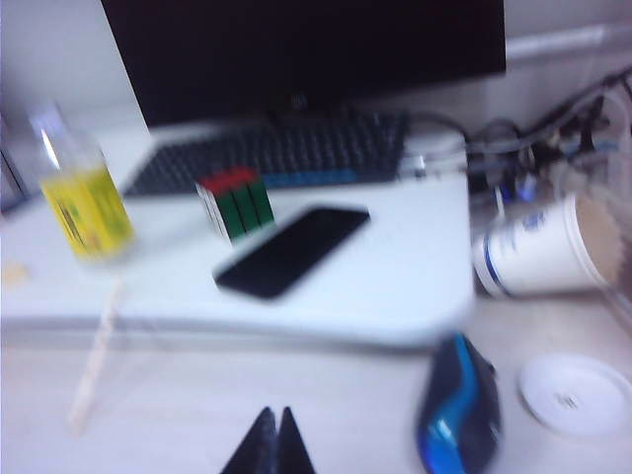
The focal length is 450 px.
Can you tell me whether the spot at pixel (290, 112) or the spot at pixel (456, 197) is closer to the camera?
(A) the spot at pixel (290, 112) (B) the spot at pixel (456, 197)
(B) the spot at pixel (456, 197)
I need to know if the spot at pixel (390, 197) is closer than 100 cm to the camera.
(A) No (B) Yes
(B) Yes
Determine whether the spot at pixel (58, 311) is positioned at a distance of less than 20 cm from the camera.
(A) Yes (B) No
(B) No
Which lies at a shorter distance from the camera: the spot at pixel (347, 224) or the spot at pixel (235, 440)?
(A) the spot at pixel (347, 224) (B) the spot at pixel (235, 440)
(B) the spot at pixel (235, 440)
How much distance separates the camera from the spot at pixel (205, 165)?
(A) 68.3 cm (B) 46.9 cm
(A) 68.3 cm
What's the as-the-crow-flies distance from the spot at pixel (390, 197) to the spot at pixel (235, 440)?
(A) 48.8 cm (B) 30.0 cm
(B) 30.0 cm
